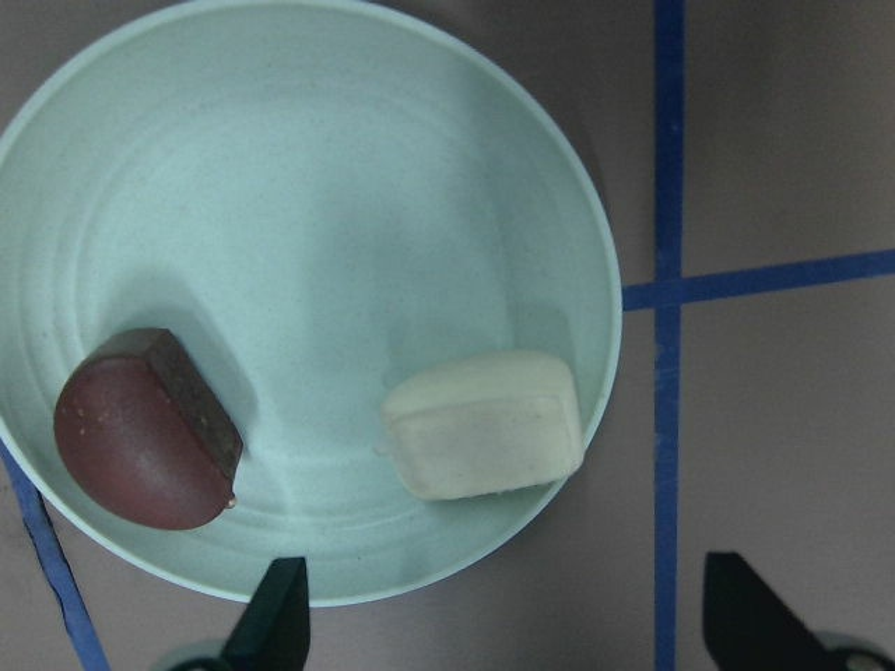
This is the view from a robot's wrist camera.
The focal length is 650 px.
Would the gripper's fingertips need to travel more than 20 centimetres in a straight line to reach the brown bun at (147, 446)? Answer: no
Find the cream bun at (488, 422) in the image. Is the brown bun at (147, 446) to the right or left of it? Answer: left
